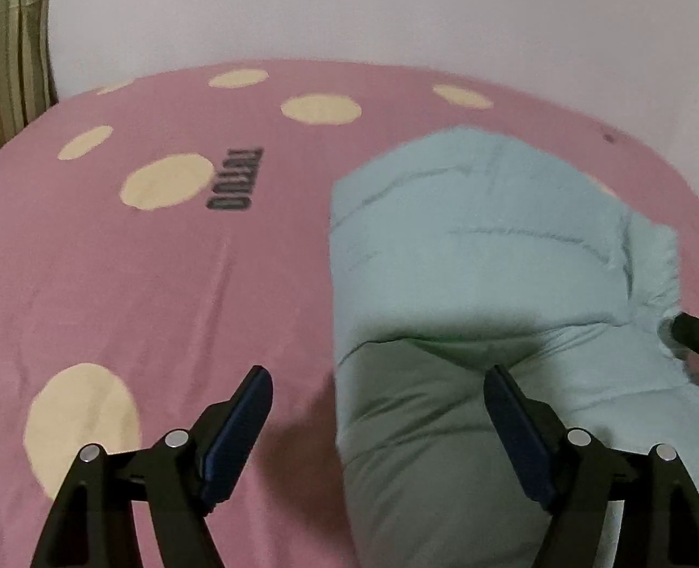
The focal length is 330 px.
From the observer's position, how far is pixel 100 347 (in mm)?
179

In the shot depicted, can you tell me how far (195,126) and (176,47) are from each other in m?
0.421

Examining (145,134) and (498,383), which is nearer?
(498,383)

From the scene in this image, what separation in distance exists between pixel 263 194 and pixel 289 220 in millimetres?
46

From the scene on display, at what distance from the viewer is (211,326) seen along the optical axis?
0.669 feet

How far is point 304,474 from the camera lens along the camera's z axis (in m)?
0.152

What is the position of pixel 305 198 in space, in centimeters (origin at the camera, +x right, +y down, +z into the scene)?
(-4.0, -7.6, 29.2)

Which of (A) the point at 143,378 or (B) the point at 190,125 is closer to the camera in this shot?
(A) the point at 143,378

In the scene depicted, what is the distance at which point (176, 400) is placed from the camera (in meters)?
0.169

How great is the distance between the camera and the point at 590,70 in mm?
503

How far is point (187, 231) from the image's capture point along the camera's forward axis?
0.257 m

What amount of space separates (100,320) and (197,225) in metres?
0.115

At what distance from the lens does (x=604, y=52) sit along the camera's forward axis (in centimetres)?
45.6

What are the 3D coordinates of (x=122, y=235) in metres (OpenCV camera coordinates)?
(-0.205, -0.043, 0.247)

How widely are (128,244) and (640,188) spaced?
726mm

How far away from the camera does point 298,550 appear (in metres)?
0.122

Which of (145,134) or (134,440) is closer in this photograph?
(134,440)

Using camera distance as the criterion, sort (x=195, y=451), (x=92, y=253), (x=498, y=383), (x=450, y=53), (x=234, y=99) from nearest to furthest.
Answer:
(x=195, y=451) → (x=498, y=383) → (x=92, y=253) → (x=234, y=99) → (x=450, y=53)

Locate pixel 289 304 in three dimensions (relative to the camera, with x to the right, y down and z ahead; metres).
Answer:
(-0.040, 0.013, 0.222)

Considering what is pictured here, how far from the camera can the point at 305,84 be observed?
18.45 inches

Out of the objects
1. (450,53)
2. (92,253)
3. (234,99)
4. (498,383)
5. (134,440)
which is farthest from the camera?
(450,53)

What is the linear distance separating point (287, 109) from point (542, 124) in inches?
17.22

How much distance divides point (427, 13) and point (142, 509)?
0.803 metres
